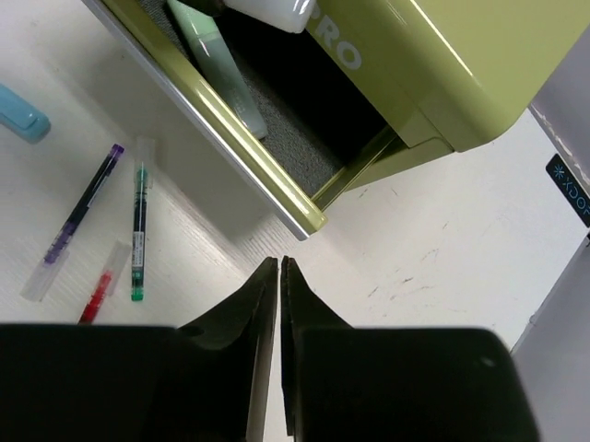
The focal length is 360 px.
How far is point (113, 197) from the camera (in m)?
0.310
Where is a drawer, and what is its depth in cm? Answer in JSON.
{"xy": [328, 133], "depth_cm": 28.5}
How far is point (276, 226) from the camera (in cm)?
35.3
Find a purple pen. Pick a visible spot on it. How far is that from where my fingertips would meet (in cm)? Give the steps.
Where the fingertips would meet: pixel (279, 266), depth ≈ 14.9 cm
Purple pen: pixel (40, 281), depth ≈ 28.8 cm
Ahead = object depth − fingertip depth = 28.8 − 14.9 = 13.9 cm
Right of the fingertips ≈ -20.0 cm
Down from the fingertips ≈ 2.8 cm
Distance = √(ahead² + right² + down²) = √(13.9² + (-20.0)² + 2.8²) = 24.5 cm
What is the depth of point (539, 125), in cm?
47.5
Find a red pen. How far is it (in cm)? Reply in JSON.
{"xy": [112, 272], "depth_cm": 30.4}
